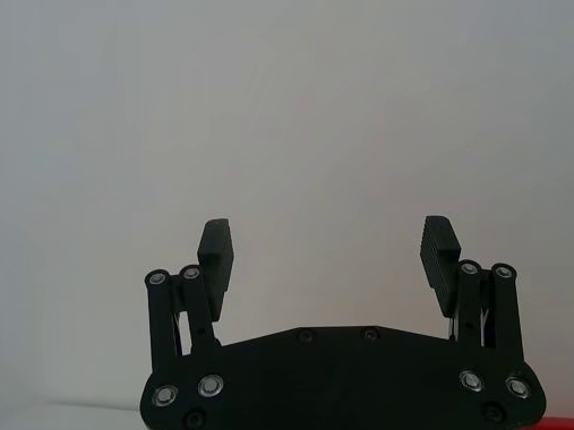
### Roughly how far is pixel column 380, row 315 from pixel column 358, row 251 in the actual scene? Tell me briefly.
Around 0.073 m, point to point.

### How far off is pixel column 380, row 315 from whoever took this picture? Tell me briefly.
Depth: 0.473 m.

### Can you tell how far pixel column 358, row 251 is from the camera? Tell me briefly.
Around 0.464 m.

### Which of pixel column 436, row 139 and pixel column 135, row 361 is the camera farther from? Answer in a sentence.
Pixel column 135, row 361 is farther.

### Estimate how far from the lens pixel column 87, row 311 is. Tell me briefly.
0.506 m, roughly.

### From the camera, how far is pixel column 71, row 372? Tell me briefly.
Approximately 0.532 m.

